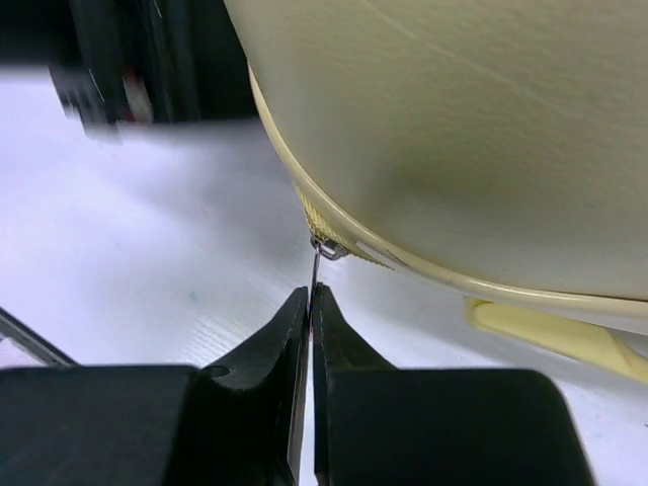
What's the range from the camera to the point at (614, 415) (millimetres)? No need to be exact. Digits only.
194
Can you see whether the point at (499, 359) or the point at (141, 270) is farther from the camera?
point at (141, 270)
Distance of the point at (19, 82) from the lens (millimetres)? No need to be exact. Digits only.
315
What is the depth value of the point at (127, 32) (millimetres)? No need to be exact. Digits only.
128
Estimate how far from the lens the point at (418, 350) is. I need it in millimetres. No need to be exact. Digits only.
218
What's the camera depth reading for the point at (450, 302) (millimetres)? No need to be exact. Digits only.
220
